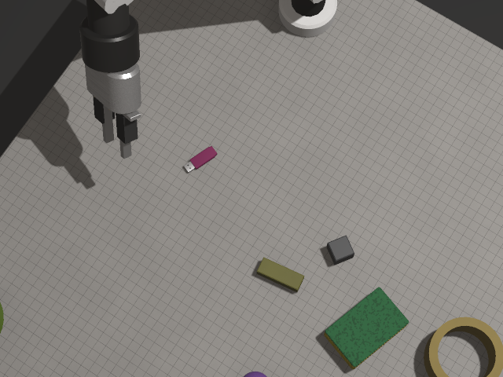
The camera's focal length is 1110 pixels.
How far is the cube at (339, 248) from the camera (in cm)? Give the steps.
Real size ≈ 3.0 cm
Edge pixels: (336, 239), (344, 260)
Apparent size = √((344 − 336)² + (260 − 239)²) = 22 px
Depth = focal length × real size / apparent size = 1110 × 3.0 / 22 = 151.4 cm
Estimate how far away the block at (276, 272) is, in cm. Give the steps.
Real size ≈ 6.2 cm
Edge pixels: (259, 265), (300, 284)
Apparent size = √((300 − 259)² + (284 − 265)²) = 45 px
Depth = focal length × real size / apparent size = 1110 × 6.2 / 45 = 152.9 cm
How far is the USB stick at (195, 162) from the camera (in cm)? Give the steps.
Real size ≈ 4.8 cm
Edge pixels: (186, 169), (214, 150)
Apparent size = √((214 − 186)² + (169 − 150)²) = 34 px
Depth = focal length × real size / apparent size = 1110 × 4.8 / 34 = 156.7 cm
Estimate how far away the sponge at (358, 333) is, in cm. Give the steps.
Real size ≈ 10.0 cm
Edge pixels: (337, 351), (394, 304)
Apparent size = √((394 − 337)² + (351 − 304)²) = 74 px
Depth = focal length × real size / apparent size = 1110 × 10.0 / 74 = 150.0 cm
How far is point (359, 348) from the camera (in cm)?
147.0
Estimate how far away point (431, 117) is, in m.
1.595
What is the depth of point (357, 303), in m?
1.488
